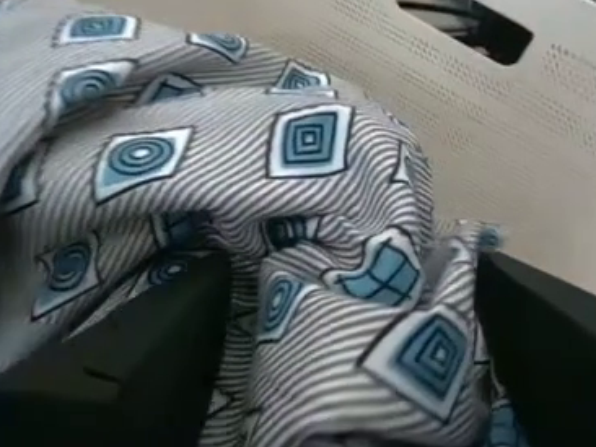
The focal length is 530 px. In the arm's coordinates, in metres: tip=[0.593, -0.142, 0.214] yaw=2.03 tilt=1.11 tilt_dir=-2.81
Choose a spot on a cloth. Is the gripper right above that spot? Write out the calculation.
Cloth: pixel (46, 140)
Where the gripper would land: (357, 270)
Error right in the image ≈ -0.068 m
Error up in the image ≈ 0.023 m
Image right, in the arm's axes = (cos(yaw), sin(yaw)) = (cos(2.03), sin(2.03)) = (-0.443, 0.896)
Image up, in the arm's axes = (-sin(yaw), cos(yaw)) = (-0.896, -0.443)
Move = error right · image right + error up · image up = -0.068 · (-0.443, 0.896) + 0.023 · (-0.896, -0.443) = (0.010, -0.071) m
Goal = tip + move = (0.593, -0.142) + (0.010, -0.071) = (0.603, -0.213) m
Length of the move = √(0.010² + (-0.071)²) = 0.072 m
Lined up (within 0.02 m)? 0.072 ≥ 0.02, so no
